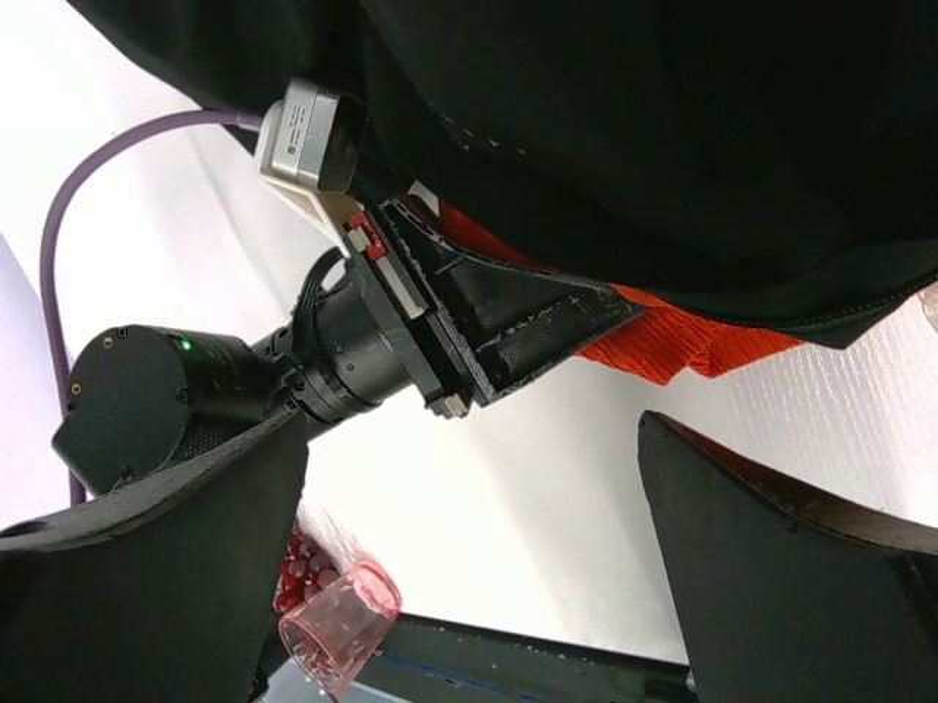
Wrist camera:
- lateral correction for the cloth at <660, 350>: Right
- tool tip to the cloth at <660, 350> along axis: 0.077 m
